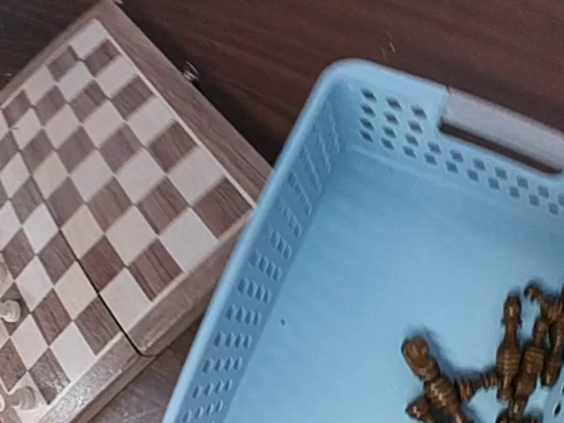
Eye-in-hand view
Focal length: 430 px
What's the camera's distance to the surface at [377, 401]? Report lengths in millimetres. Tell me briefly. From the lens, the surface at [377, 401] is about 246 mm away.
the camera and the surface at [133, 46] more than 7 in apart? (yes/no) yes
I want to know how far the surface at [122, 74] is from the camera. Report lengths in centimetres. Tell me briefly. The surface at [122, 74] has a depth from the camera of 32.5 cm.
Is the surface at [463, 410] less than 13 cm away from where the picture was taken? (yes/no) no
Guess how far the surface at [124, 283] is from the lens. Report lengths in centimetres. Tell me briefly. The camera is separated from the surface at [124, 283] by 27.4 cm.
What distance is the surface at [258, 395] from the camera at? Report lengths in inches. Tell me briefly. Measured from the camera, the surface at [258, 395] is 10.2 in away.
